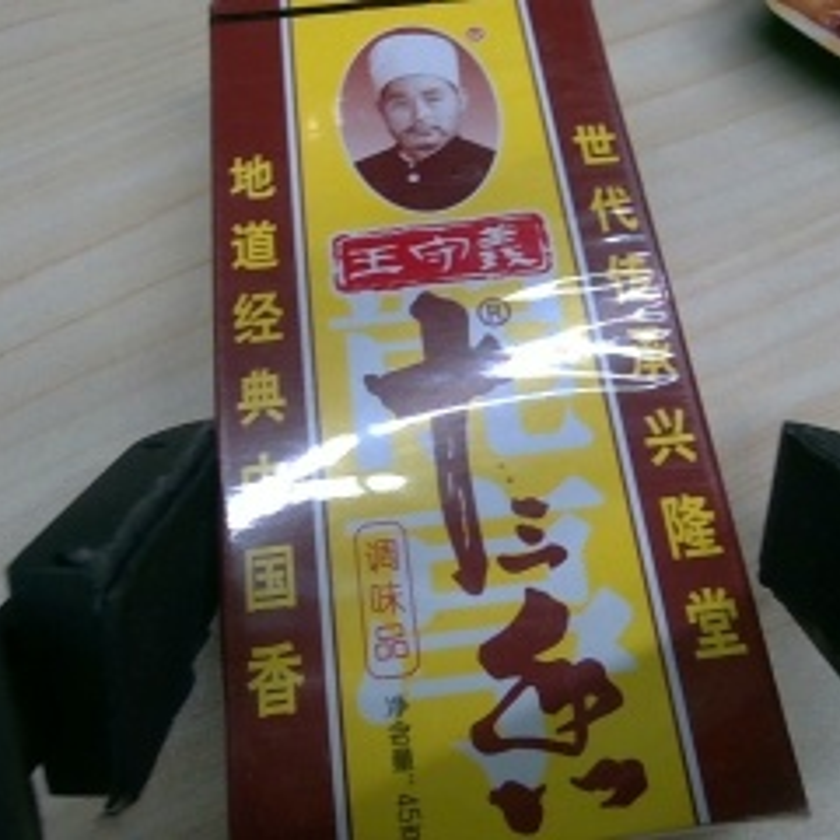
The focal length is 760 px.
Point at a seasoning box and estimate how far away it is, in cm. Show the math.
Position in the image: (481, 435)
Endpoints: (223, 425), (702, 410)
Size in the image = sqrt((702 - 223)^2 + (425 - 410)^2) = 479 px
Actual size: about 5.7 cm
Distance from the camera = focal length * actual size / size in the image = 760 * 5.7 / 479 = 9.0 cm
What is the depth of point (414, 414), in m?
0.090
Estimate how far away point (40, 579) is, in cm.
6.1
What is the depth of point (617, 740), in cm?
7.7
